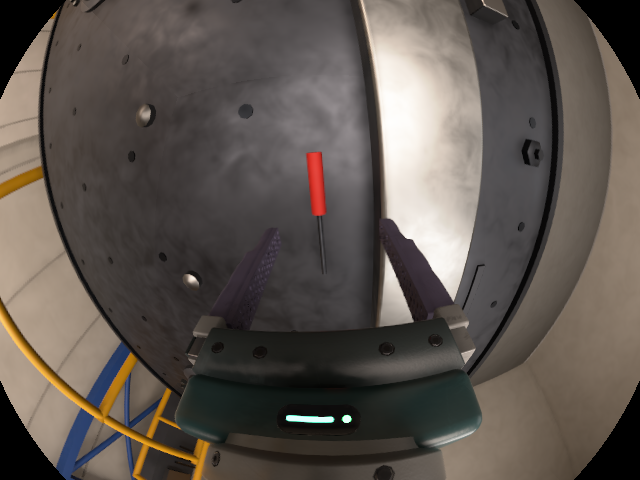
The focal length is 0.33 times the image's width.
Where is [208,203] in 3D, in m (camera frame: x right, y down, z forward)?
(-0.190, -0.062, 0.321)

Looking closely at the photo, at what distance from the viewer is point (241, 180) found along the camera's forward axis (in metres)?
0.303

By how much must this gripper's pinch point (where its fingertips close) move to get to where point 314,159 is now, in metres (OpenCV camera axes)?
(-0.015, -0.102, 0.100)

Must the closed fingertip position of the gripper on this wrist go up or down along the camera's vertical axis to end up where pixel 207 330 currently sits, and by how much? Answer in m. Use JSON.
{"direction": "down", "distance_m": 0.043}

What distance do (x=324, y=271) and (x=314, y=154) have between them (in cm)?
19.1

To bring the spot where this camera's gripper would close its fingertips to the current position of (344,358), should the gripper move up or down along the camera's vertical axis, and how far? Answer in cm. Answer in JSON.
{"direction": "down", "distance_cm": 3.9}

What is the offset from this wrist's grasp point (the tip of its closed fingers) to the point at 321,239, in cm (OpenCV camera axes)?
(-0.5, 0.5, 16.1)

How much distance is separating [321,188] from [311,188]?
1.4cm

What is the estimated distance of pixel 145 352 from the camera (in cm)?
63.1

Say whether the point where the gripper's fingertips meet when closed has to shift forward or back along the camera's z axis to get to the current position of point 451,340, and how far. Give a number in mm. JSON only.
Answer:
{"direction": "back", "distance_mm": 119}

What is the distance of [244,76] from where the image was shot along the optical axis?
230 millimetres

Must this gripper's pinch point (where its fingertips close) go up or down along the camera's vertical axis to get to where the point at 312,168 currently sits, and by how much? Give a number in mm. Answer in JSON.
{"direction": "up", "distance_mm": 91}

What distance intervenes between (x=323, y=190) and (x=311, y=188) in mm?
17

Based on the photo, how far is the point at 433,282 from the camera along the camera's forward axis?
87 mm

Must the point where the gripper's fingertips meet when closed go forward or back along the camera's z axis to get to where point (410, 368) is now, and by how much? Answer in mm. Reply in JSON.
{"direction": "back", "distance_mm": 123}

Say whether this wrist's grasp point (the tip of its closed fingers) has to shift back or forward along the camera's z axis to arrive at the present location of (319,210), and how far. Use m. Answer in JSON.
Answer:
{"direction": "forward", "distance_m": 0.133}

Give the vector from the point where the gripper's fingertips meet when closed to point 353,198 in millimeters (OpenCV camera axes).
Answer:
(43, -57, 144)

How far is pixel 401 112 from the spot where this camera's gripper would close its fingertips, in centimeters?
17.0

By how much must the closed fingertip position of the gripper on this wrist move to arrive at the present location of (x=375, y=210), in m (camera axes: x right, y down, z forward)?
(0.073, -0.036, 0.128)

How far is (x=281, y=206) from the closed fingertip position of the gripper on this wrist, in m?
0.174
